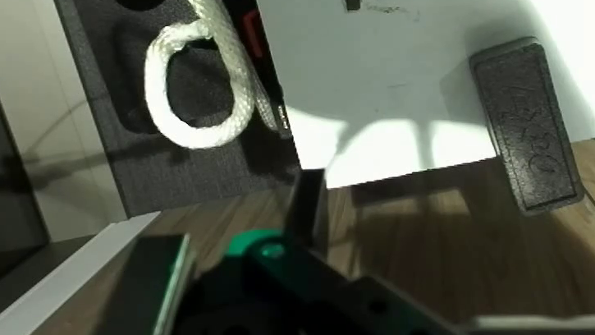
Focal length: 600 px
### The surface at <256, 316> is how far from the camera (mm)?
119

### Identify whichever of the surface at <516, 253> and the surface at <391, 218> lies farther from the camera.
surface at <391, 218>

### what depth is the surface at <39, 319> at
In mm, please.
1123

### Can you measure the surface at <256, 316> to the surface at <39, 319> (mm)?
1113

